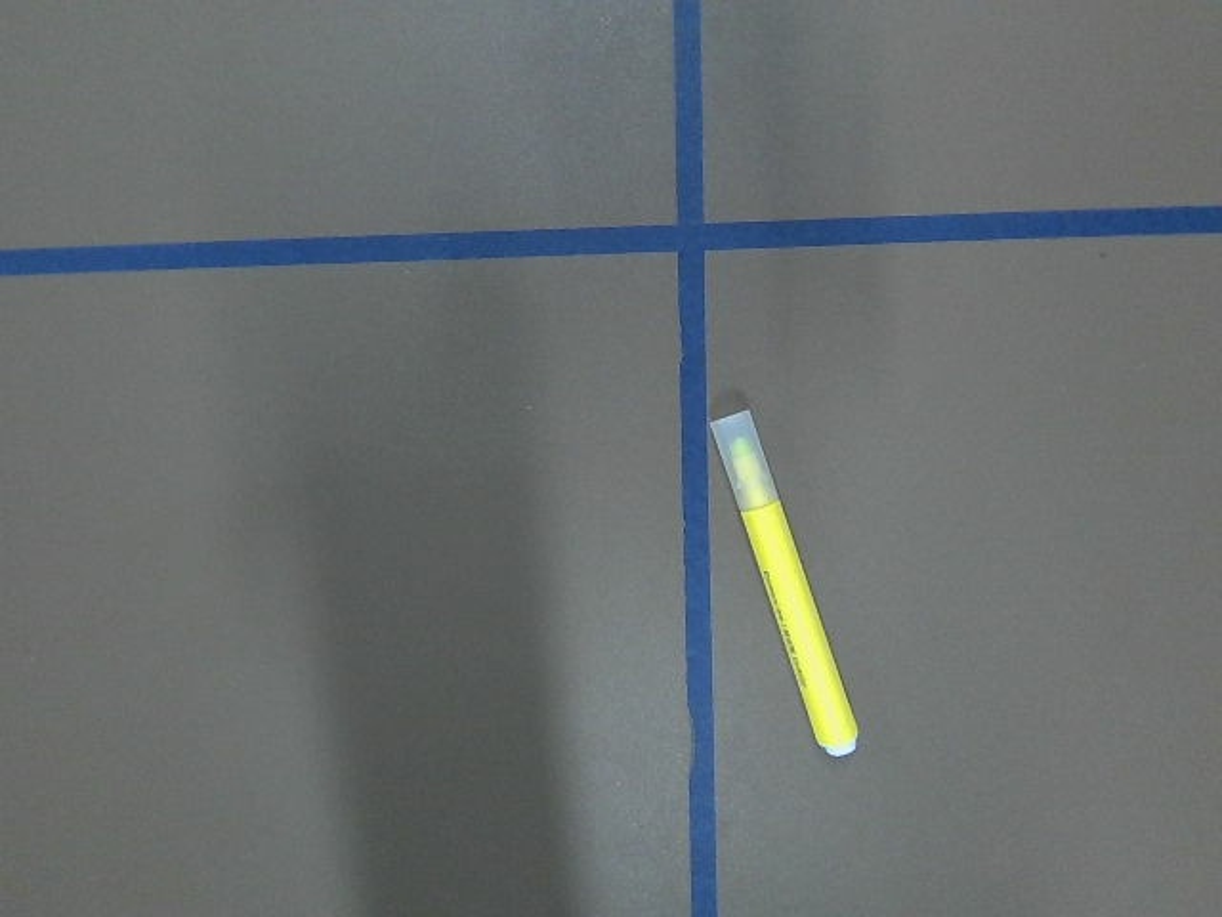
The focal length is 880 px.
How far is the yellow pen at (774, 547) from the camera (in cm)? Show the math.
Real size ≈ 13.6 cm
Endpoints: (730, 415), (843, 754)
Apparent size = √((843 − 730)² + (754 − 415)²) = 357 px
Distance = focal length × real size / apparent size = 880 × 13.6 / 357 = 33.5 cm
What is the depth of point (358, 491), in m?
0.347
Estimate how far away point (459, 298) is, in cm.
34.1
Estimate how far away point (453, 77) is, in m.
0.336
